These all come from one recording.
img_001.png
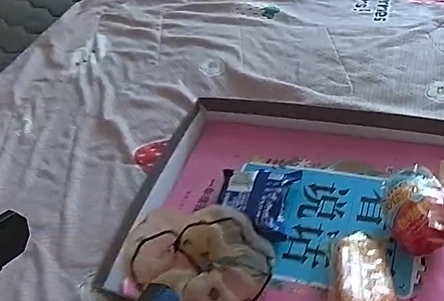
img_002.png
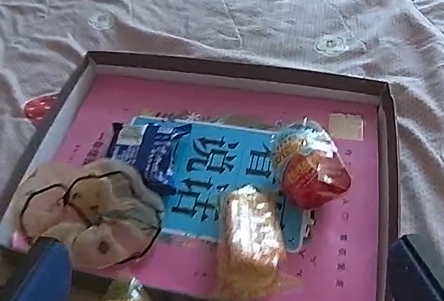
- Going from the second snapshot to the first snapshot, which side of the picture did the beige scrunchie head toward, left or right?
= right
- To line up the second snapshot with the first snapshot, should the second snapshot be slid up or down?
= down
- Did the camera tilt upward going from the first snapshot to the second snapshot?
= no
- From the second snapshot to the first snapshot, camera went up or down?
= up
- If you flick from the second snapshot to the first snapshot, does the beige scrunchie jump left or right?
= right
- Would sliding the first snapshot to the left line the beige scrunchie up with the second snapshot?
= yes
